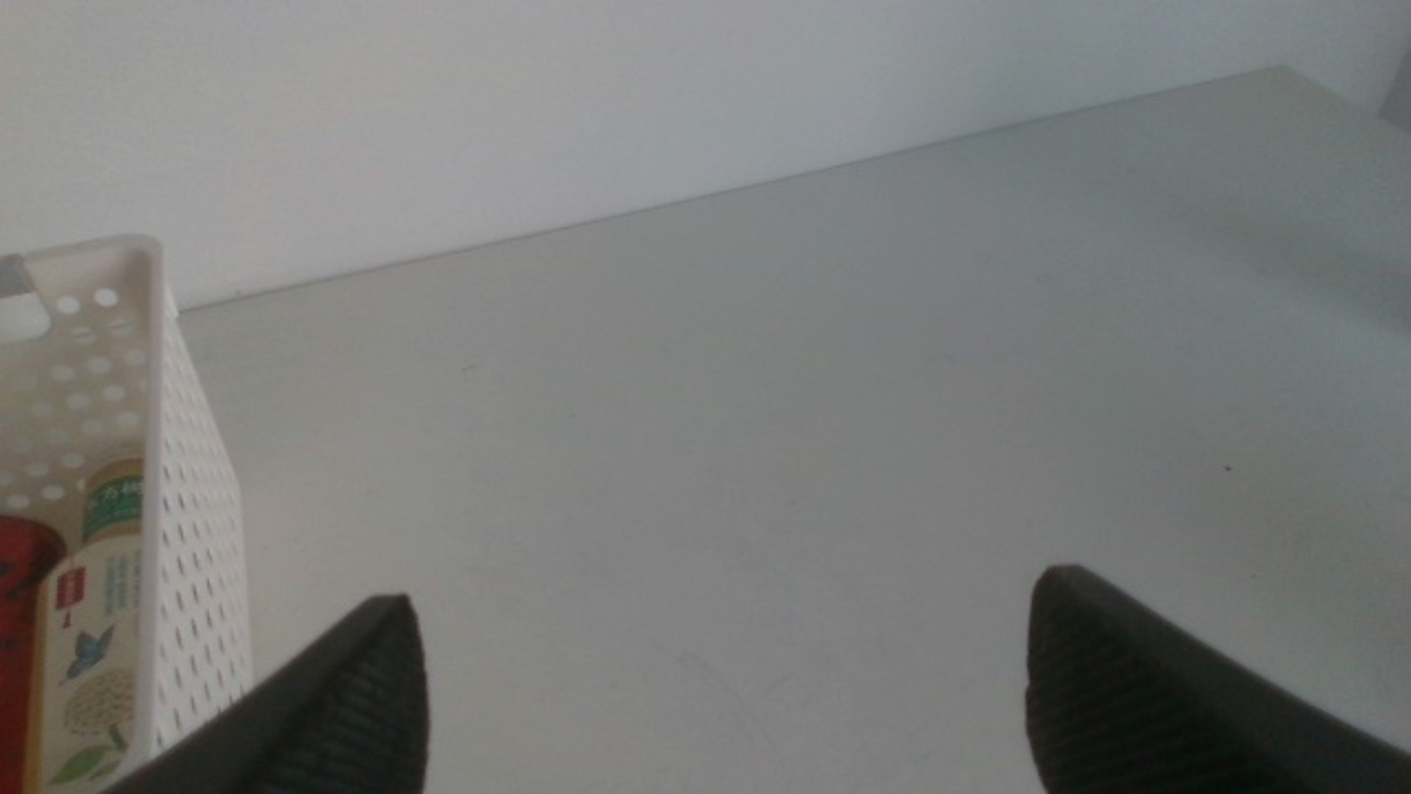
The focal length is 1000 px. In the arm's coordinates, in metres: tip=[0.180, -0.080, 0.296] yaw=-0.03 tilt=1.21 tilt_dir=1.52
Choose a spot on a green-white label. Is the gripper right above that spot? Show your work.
Green-white label: pixel (100, 649)
Going straight down, the gripper lands: below the image
Offset right in the image ≈ -0.220 m
Offset up in the image ≈ 0.146 m
Image right, in the arm's axes = (cos(yaw), sin(yaw)) = (cos(-0.03), sin(-0.03)) = (1.000, -0.030)
Image up, in the arm's axes = (-sin(yaw), cos(yaw)) = (0.030, 1.000)
Move = offset right · image right + offset up · image up = -0.220 · (1.000, -0.030) + 0.146 · (0.030, 1.000) = (-0.216, 0.153) m
New position = tip + move = (0.180, -0.080) + (-0.216, 0.153) = (-0.036, 0.073) m
Distance to move = √((-0.216)² + 0.153²) = 0.265 m
Lined up (within 0.02 m)? 0.265 ≥ 0.02, so no
